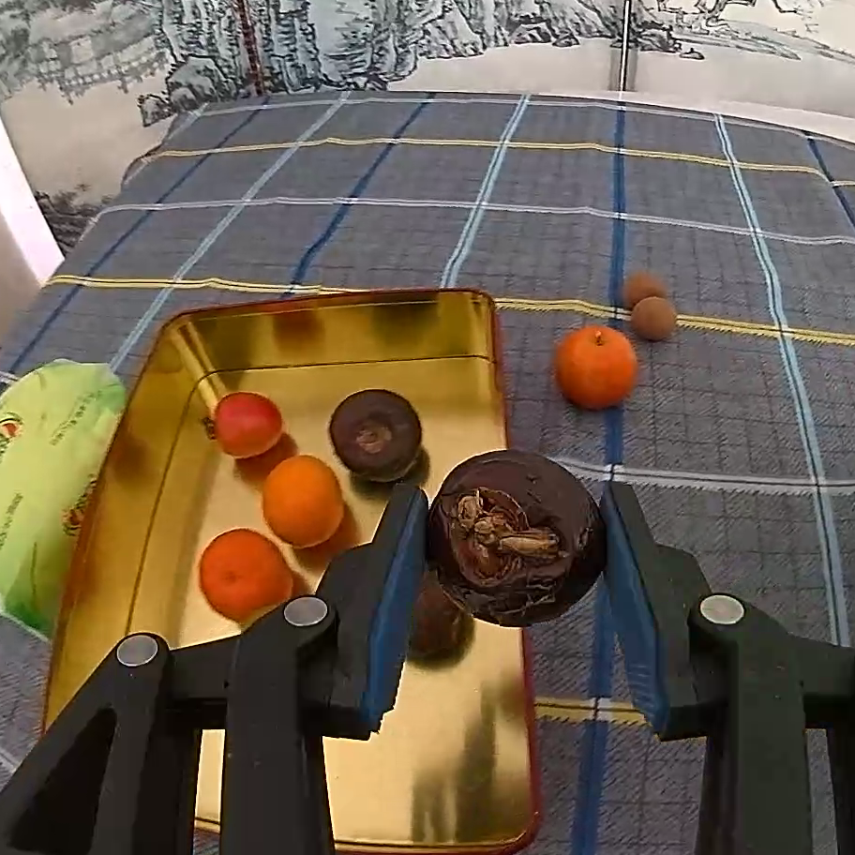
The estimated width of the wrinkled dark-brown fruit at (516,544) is 3.5 cm.
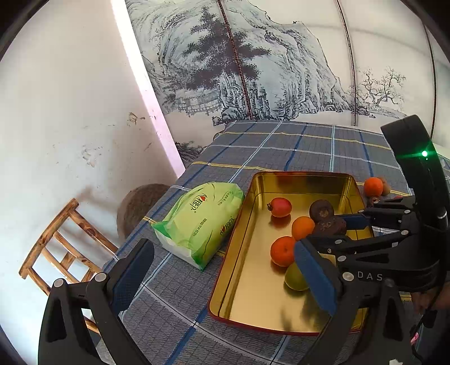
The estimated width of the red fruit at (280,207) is 3.4 cm.
